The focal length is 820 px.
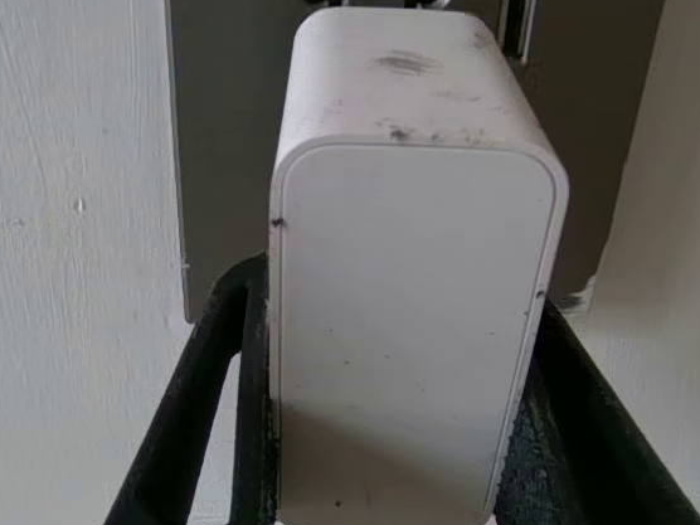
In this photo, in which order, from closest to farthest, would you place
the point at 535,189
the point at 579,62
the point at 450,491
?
1. the point at 535,189
2. the point at 450,491
3. the point at 579,62

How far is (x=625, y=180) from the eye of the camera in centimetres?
17.7

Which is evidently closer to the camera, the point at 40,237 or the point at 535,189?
the point at 535,189

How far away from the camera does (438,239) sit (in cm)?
8.6

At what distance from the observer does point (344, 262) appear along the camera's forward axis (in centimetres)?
8.7

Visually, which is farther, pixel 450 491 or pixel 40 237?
pixel 40 237

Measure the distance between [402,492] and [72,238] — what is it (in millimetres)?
98

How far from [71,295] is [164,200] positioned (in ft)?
0.103

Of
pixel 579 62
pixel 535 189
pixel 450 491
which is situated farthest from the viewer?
pixel 579 62

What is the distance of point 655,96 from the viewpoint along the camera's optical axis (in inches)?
6.68

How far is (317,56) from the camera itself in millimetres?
103

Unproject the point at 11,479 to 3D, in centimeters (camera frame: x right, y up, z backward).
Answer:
(-8.6, -5.5, -19.9)

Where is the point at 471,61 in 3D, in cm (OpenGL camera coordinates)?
(1.4, 2.4, -10.1)

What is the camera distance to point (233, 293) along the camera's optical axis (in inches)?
4.60

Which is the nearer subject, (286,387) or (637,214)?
(286,387)

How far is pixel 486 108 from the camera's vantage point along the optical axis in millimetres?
89

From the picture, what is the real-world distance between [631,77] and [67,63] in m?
0.106

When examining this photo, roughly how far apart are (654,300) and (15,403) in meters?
0.152

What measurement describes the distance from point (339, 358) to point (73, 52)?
9.2cm

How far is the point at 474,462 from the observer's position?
0.103m

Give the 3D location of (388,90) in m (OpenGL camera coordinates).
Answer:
(0.004, 0.019, -0.092)

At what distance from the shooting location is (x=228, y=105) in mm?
150
